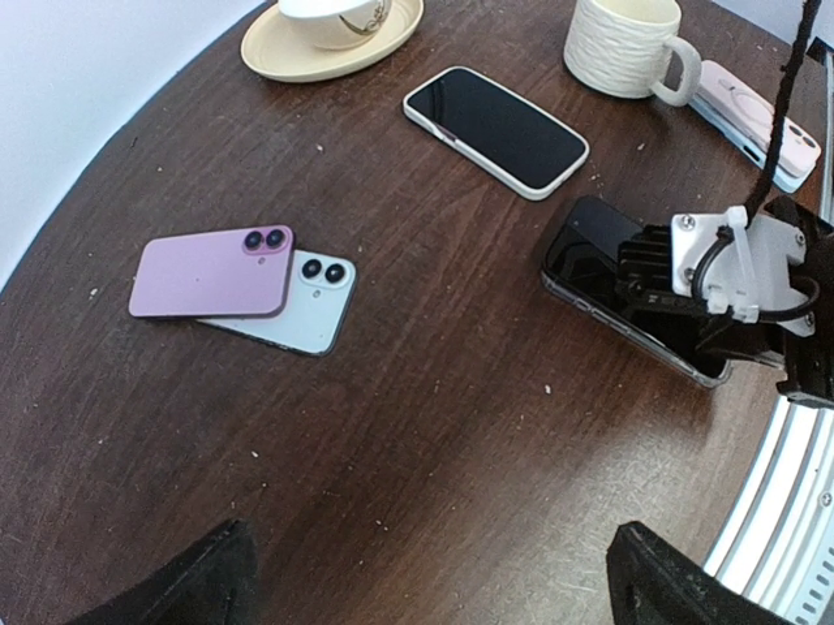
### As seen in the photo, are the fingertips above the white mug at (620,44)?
no

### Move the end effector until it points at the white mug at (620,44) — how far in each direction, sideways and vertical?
15.3cm to the right, 17.9cm up

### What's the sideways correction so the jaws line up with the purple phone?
14.9cm to the left

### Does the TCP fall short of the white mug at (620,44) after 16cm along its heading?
yes

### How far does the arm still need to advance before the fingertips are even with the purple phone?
~22.3cm

